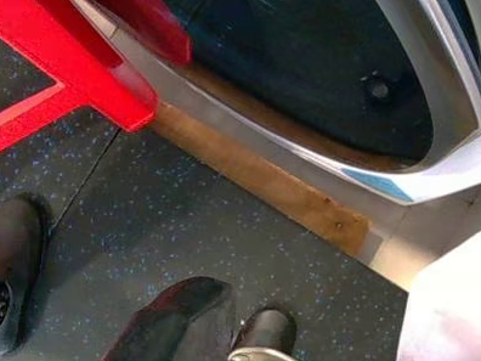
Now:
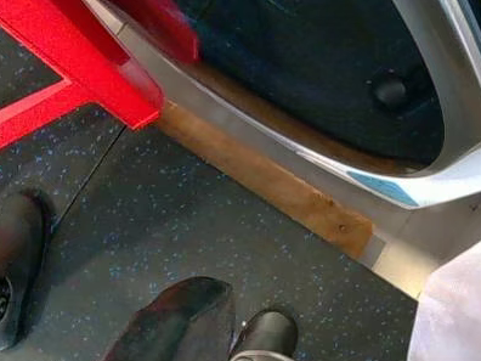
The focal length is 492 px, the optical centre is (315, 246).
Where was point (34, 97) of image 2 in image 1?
[28, 102]
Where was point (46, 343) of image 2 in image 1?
[47, 346]
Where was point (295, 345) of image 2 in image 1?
[294, 343]
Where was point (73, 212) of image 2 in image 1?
[70, 214]
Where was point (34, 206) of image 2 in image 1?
[32, 209]
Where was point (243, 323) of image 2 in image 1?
[242, 322]
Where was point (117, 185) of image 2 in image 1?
[113, 187]
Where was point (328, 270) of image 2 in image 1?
[325, 267]
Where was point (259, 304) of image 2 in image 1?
[257, 302]
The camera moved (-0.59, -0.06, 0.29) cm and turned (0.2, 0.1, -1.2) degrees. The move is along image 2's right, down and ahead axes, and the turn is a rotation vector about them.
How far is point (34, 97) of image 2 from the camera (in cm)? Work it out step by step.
Same point in image 1: (28, 102)
Lens distortion: small
Without the rotation = (28, 102) rotated by (-0.2, -0.1, 1.2) degrees = (30, 98)
Shift in x = 30 - 34 = -4 px, too small to triangulate
Depth by eye ≈ 51.8 cm
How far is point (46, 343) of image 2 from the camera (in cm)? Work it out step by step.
Same point in image 1: (47, 346)
Lens distortion: small
Without the rotation = (47, 346) rotated by (-0.2, -0.1, 1.2) degrees = (44, 342)
Shift in x = 44 - 46 = -2 px, too small to triangulate
Depth by eye ≈ 64.9 cm
